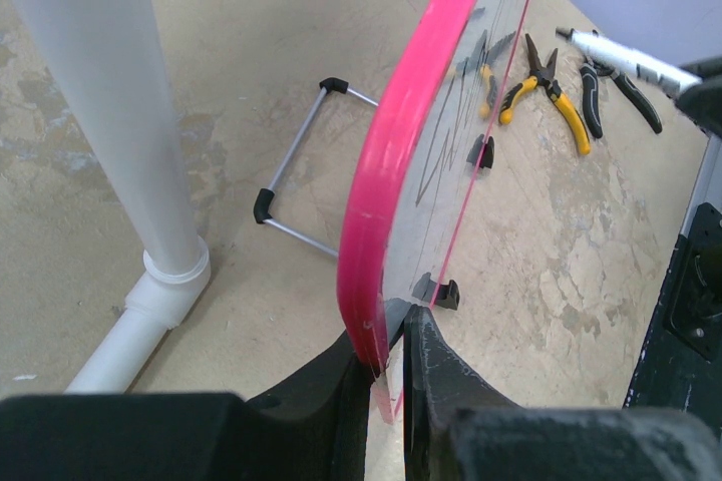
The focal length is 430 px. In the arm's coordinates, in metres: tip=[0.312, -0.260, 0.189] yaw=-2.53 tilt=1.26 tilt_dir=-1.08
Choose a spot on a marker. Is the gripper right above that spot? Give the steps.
Marker: at (626, 59)
Where the gripper would land: (317, 369)
Error right in the image ≈ 0.090 m
Error up in the image ≈ 0.111 m
Image right, in the arm's axes = (cos(yaw), sin(yaw)) = (cos(-2.53), sin(-2.53)) = (-0.819, -0.574)
Image up, in the arm's axes = (-sin(yaw), cos(yaw)) = (0.574, -0.819)
Move = error right · image right + error up · image up = 0.090 · (-0.819, -0.574) + 0.111 · (0.574, -0.819) = (-0.010, -0.143) m
Target = tip + move = (0.312, -0.260) + (-0.010, -0.143) = (0.302, -0.403) m
Distance to move = √((-0.010)² + (-0.143)²) = 0.143 m
Lined up (within 0.02 m)? 0.143 ≥ 0.02, so no
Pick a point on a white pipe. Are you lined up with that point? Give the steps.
White pipe: at (94, 35)
Where the gripper would land: (317, 369)
Error right in the image ≈ -0.087 m
Error up in the image ≈ 0.044 m
Image right, in the arm's axes = (cos(yaw), sin(yaw)) = (cos(-2.53), sin(-2.53)) = (-0.819, -0.574)
Image up, in the arm's axes = (-sin(yaw), cos(yaw)) = (0.574, -0.819)
Move = error right · image right + error up · image up = -0.087 · (-0.819, -0.574) + 0.044 · (0.574, -0.819) = (0.097, 0.014) m
Target = tip + move = (0.312, -0.260) + (0.097, 0.014) = (0.409, -0.246) m
Distance to move = √(0.097² + 0.014²) = 0.098 m
Lined up (within 0.02 m)? 0.098 ≥ 0.02, so no
